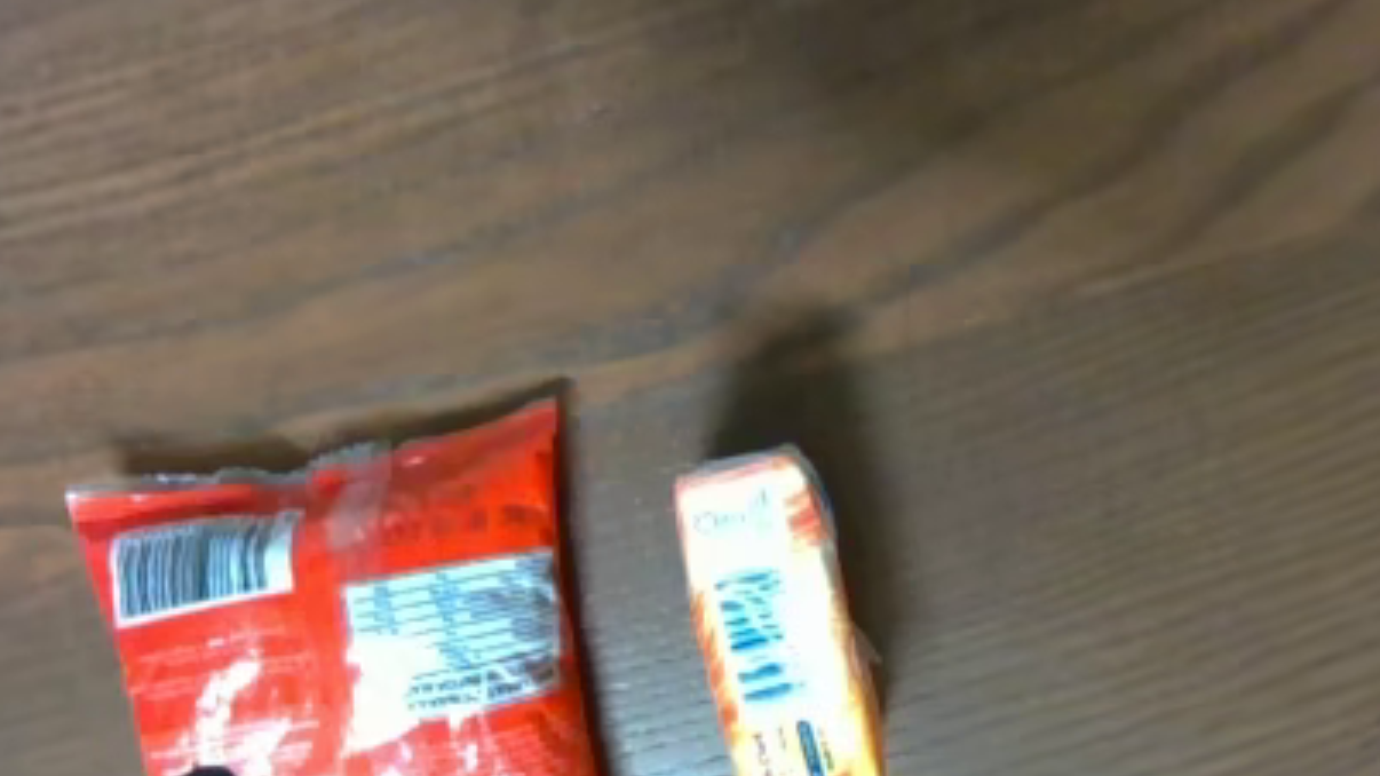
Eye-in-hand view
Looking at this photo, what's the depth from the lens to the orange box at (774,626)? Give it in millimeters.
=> ~208 millimeters
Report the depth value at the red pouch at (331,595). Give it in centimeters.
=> ~23.2 centimeters
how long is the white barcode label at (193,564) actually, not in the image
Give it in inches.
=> ~1.5 inches
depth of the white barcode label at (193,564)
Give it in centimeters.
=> ~23.5 centimeters
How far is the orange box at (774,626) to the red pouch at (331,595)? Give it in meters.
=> ~0.096 meters
